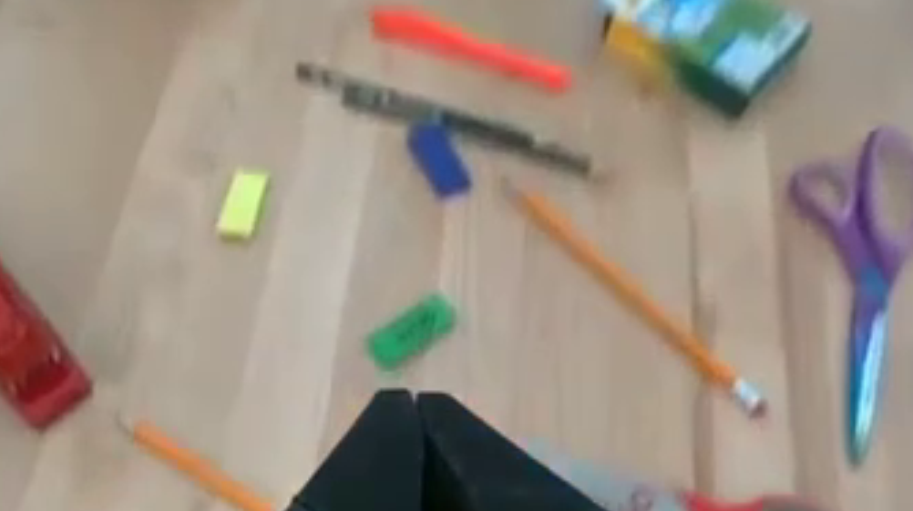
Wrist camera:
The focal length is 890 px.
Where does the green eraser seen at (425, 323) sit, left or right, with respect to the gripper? right
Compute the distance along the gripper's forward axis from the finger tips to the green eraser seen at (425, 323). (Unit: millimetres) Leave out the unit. 343
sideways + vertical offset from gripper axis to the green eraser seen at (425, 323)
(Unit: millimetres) 35 right, 128 down
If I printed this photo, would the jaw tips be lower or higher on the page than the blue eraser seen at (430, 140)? lower
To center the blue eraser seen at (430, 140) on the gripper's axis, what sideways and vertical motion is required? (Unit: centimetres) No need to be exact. 4 right, 5 down
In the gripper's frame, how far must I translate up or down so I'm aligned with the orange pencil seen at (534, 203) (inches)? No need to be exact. 3 down
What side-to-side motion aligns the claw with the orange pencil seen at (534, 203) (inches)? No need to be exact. 4 right
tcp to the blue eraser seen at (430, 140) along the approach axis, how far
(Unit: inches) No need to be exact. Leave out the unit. 17
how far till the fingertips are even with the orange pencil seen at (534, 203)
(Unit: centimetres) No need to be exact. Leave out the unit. 40
